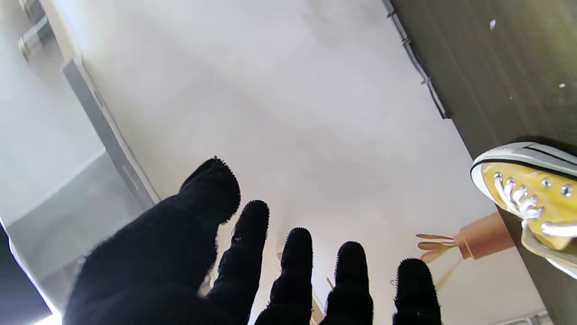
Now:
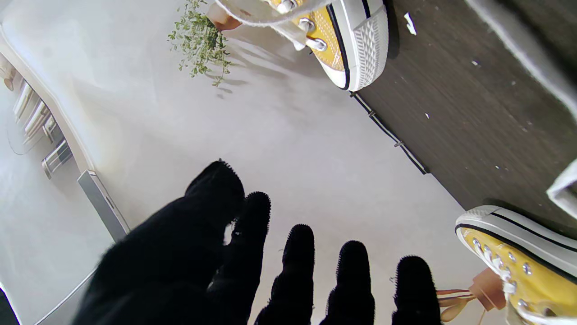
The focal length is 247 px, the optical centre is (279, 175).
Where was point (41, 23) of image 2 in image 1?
out of view
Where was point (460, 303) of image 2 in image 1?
[442, 249]
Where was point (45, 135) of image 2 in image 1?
[21, 8]
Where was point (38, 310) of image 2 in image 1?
[17, 204]
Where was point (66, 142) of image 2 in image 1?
[47, 21]
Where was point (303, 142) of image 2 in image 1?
[322, 65]
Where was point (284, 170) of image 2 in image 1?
[295, 93]
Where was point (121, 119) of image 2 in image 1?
[114, 2]
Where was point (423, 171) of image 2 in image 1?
[443, 116]
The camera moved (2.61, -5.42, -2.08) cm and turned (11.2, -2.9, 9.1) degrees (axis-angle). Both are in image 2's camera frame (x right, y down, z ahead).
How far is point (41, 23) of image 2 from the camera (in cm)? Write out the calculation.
In image 1: out of view, so can't triangulate
Estimated depth ≈ 56.0 cm
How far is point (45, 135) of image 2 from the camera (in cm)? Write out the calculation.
In image 1: (21, 8)
Lens distortion: too large to triangulate
Estimated depth ≈ 56.6 cm
